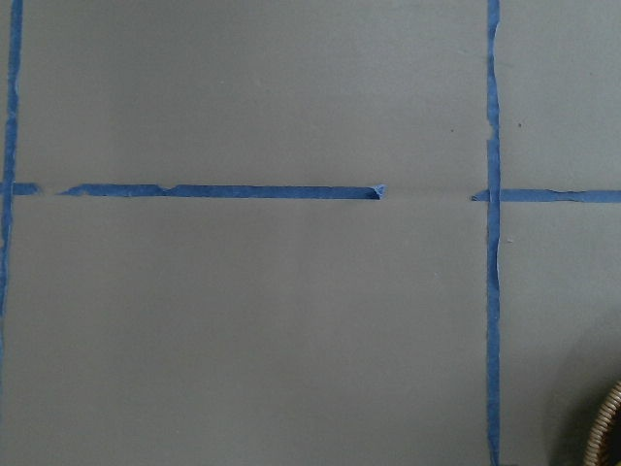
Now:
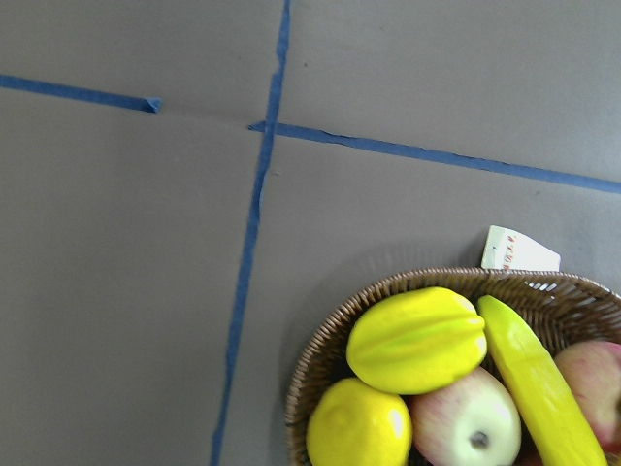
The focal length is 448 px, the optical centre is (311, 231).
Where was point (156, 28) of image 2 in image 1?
[368, 116]
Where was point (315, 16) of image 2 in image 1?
[521, 74]
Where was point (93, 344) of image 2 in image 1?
[354, 438]
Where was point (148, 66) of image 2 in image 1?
[366, 154]
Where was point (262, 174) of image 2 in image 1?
[494, 243]
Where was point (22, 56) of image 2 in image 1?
[249, 166]
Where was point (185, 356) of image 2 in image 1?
[446, 442]
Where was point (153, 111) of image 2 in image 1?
[378, 197]
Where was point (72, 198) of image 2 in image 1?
[314, 295]
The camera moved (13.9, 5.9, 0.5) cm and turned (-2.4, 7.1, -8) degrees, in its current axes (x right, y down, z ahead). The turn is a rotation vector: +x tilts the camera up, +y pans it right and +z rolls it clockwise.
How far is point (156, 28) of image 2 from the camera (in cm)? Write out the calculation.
In image 1: (368, 116)
Lens distortion: small
Corrected for the turn = (368, 116) rotated by (2.4, -7.1, 8) degrees = (329, 102)
Parallax in x = 329 - 156 = 173 px
Pixels from centre = 329 - 311 = 18 px
Depth = (focal length · move right - pixels from centre · move ahead) / parallax = (448 · 13.9 - 18 · 0.5) / 173 = (6227.2 - 9) / 173 = 6218.2 / 173 = 35.9 cm
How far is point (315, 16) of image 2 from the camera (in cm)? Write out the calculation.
In image 1: (521, 74)
Lens distortion: small
Corrected for the turn = (521, 74) rotated by (2.4, -7.1, 8) degrees = (479, 87)
Parallax in x = 479 - 315 = 164 px
Pixels from centre = 479 - 311 = 168 px
Depth = (focal length · move right - pixels from centre · move ahead) / parallax = (448 · 13.9 - 168 · 0.5) / 164 = (6227.2 - 84) / 164 = 6143.2 / 164 = 37.5 cm
